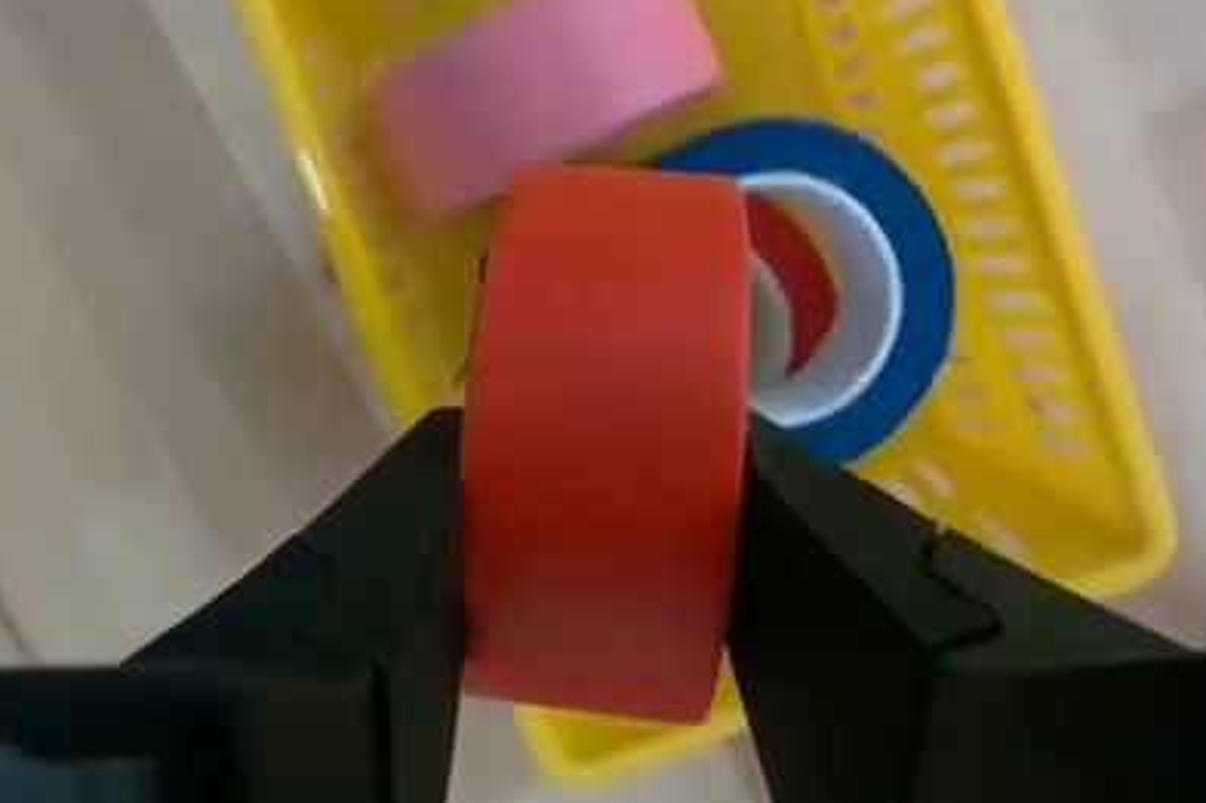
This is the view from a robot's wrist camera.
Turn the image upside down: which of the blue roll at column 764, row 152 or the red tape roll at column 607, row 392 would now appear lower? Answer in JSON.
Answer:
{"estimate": "the blue roll"}
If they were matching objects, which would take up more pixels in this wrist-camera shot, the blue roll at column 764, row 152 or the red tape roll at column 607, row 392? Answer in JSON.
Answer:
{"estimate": "the red tape roll"}
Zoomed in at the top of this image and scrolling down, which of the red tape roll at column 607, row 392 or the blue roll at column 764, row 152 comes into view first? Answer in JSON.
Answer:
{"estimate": "the blue roll"}
